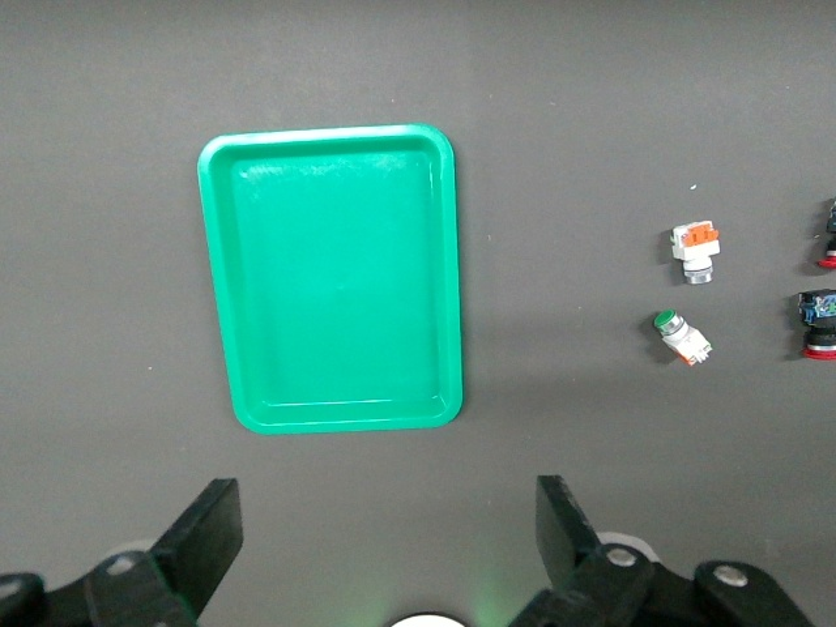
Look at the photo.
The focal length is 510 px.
Tell me how far into the scene the green tray seen at 332,221 sits, measured from the camera. I need it in mm.
Answer:
555
The green tray seen at 332,221 is on the left or the right of the end effector?
Answer:
left
Compute the up-down displacement of the green tray seen at 332,221 from the gripper's pointing axis in the gripper frame. I need it in mm. Positive means up.
Answer:
134
